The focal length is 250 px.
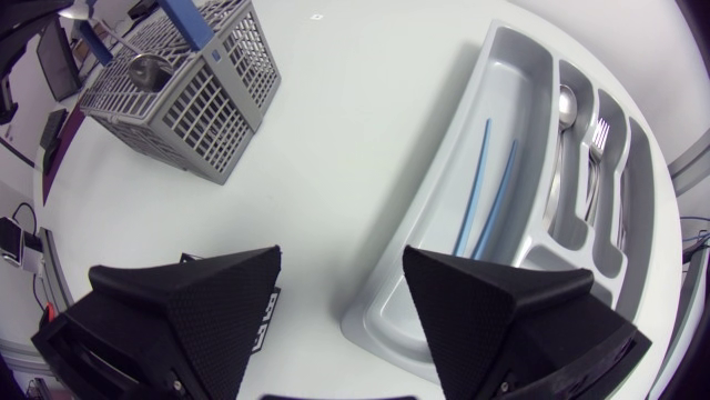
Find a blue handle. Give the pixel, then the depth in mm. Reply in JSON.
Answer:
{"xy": [182, 26], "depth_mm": 117}

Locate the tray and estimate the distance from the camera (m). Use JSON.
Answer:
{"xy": [445, 211], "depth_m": 0.196}

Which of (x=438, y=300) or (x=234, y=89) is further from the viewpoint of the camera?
(x=234, y=89)

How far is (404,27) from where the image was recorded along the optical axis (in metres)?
0.296

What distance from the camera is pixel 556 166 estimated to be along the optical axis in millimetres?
190

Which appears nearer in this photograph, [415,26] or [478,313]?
[478,313]

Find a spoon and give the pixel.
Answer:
(566,106)

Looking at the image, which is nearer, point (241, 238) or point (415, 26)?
point (241, 238)

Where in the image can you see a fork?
[600, 132]

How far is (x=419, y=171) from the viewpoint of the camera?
21.4cm

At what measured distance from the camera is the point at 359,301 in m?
0.148

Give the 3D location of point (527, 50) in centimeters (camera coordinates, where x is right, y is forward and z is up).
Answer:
(22.1, 21.2, 16.5)

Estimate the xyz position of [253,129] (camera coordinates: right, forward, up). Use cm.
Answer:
(-9.3, 24.0, 5.8)

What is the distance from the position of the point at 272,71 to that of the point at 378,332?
266 mm

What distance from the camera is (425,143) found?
0.224 metres

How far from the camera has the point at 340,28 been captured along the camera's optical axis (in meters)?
0.308

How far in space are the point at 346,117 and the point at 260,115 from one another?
9.0 cm

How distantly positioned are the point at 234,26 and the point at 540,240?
288 millimetres

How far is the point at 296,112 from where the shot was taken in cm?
25.5

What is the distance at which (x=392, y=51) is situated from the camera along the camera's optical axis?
27.7 cm

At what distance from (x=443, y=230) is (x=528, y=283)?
0.148 m
